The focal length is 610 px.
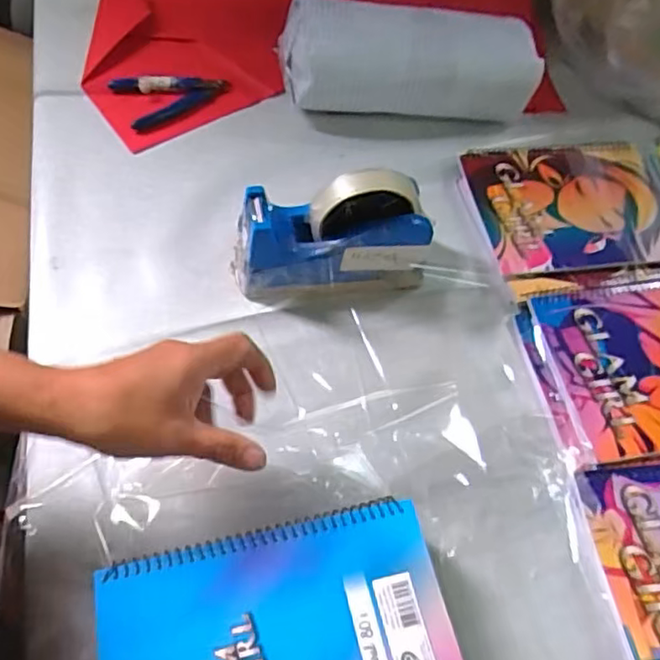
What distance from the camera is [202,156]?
1.977 feet

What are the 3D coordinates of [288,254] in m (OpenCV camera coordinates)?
(-0.034, -0.062, 0.500)

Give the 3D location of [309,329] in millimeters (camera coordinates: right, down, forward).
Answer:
(-18, -1, 522)

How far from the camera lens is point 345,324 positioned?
0.527 m

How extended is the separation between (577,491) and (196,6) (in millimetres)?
708

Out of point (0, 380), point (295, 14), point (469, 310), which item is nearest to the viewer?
point (0, 380)

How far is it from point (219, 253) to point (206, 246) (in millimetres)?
14

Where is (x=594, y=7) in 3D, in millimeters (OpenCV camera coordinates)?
(285, -348, 659)

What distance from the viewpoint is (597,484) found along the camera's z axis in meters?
0.469

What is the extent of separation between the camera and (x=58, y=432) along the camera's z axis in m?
0.329

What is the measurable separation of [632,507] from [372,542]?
209mm

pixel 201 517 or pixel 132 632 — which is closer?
pixel 132 632

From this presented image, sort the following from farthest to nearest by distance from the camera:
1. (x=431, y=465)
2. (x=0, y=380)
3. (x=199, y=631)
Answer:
(x=431, y=465), (x=199, y=631), (x=0, y=380)

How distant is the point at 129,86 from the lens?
0.621 m

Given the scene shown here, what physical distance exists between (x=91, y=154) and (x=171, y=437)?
0.361 metres

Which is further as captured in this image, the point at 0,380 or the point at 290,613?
the point at 290,613

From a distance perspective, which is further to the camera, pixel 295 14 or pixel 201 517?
pixel 295 14

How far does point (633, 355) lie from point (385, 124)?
0.331 m

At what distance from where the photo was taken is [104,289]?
1.688 feet

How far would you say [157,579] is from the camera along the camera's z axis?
0.360 m

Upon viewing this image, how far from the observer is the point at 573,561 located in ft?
1.470

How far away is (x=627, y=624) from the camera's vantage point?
429 mm

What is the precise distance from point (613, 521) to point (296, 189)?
0.394 m
